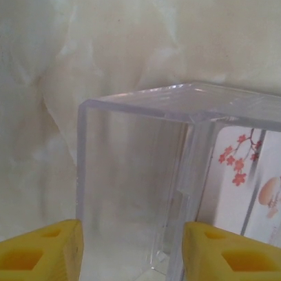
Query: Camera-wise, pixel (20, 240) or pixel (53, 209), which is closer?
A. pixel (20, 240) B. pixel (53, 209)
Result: A
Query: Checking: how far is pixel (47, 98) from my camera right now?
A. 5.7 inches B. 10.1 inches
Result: A
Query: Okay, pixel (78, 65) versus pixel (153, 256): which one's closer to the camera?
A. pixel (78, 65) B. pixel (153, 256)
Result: A
